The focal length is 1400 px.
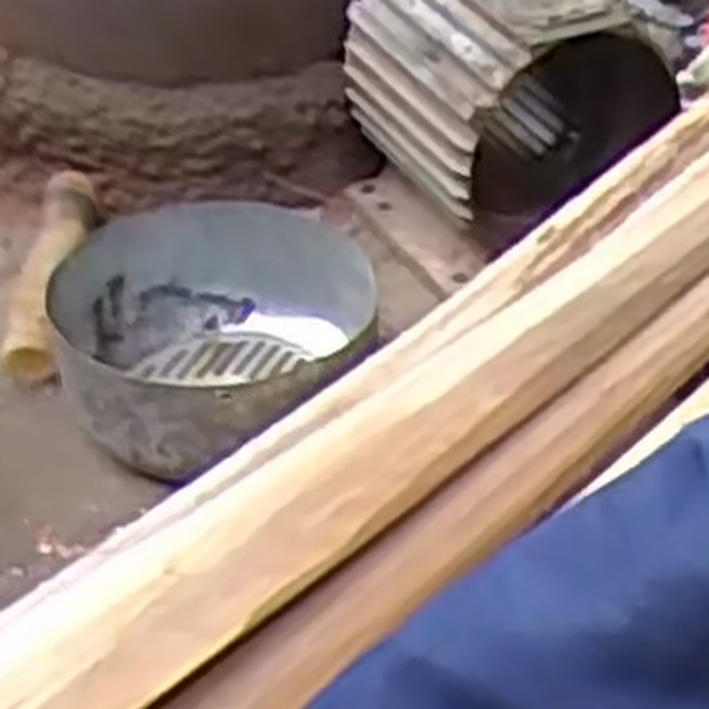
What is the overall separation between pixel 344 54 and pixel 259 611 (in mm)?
537

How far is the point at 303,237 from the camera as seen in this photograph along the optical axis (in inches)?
33.84

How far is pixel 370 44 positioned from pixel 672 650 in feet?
2.556

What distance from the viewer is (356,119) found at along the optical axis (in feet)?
3.333

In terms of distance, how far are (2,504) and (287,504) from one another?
9.98 inches

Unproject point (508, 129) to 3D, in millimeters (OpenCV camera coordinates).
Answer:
(106, -151, 971)

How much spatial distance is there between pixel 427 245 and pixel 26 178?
0.290 meters

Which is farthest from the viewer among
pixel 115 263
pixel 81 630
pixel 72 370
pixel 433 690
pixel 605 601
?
pixel 115 263

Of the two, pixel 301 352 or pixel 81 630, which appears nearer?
pixel 81 630

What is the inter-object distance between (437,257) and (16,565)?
0.353m

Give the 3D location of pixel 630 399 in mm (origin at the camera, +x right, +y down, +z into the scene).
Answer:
(137, 22, 688)

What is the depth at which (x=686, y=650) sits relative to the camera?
225 millimetres

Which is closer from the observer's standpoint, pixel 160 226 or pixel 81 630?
pixel 81 630

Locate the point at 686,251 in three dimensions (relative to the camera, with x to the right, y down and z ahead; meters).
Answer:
(0.169, -0.053, 0.710)

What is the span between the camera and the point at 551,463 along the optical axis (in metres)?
0.657

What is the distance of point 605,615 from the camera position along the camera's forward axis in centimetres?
23.1

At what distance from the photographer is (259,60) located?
3.445 ft

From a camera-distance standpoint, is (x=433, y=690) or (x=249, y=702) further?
(x=249, y=702)

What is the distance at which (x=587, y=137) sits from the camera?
0.969 metres

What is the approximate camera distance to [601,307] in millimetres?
676

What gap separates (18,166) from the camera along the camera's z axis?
1.033 meters

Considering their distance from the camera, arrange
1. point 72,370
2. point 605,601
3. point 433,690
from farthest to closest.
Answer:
point 72,370 → point 433,690 → point 605,601

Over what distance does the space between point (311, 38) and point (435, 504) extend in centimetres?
48.6
